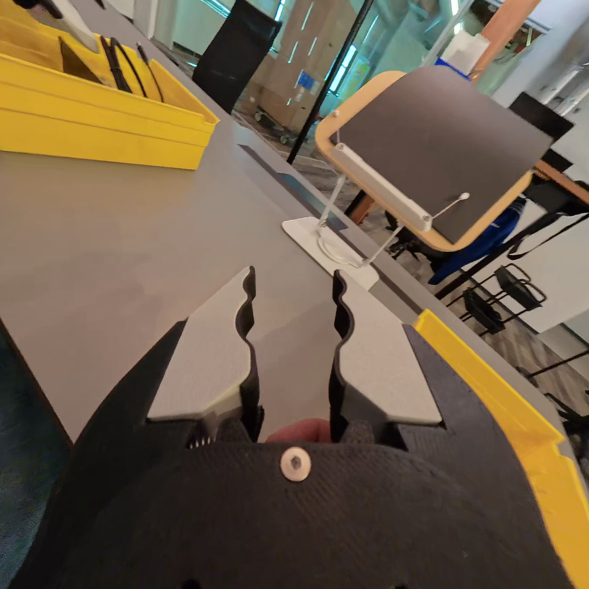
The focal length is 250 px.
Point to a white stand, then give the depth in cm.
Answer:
(328,245), 54.5 cm

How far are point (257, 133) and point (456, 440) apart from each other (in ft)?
13.67

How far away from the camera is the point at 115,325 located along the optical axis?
0.742ft

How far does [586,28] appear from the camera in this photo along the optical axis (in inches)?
104.68

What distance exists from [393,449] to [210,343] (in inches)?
2.35

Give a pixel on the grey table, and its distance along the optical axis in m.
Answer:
(127,239), 0.297 m

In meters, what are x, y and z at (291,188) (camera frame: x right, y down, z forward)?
(-0.008, -0.299, 0.697)

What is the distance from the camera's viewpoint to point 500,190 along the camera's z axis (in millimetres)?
415

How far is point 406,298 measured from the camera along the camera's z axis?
59.9 cm

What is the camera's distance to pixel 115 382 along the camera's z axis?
198 millimetres

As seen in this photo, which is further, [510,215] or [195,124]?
[510,215]

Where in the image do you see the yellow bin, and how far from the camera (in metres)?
[95, 127], 0.326 metres

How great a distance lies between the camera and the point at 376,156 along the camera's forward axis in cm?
43.1

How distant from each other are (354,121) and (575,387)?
15.713ft

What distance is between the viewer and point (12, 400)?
19.3cm

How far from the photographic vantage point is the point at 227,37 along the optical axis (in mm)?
1159

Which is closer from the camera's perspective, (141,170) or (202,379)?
(202,379)

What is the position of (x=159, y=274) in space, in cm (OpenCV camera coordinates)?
(-15.8, -2.4, 28.7)

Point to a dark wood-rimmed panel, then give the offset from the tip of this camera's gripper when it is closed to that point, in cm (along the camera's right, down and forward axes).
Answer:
(440, 149), offset (25.6, -24.0, 28.3)

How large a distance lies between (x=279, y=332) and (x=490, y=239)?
209.5cm

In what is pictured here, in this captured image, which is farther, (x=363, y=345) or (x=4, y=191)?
(x=4, y=191)
